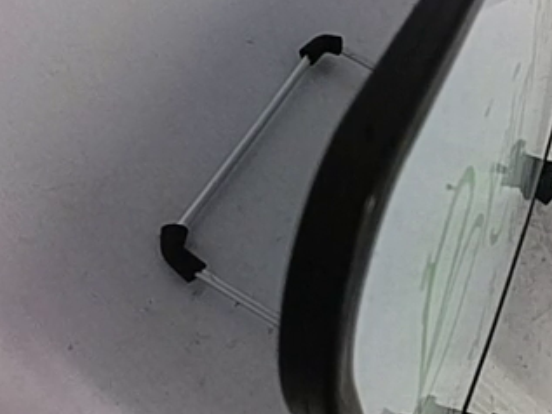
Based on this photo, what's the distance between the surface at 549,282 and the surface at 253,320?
170 mm.

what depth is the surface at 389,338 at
71 mm.

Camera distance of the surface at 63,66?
279 mm.

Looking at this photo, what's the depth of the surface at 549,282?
305 mm.

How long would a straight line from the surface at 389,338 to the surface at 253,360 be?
183 mm.

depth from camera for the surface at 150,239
256 mm.

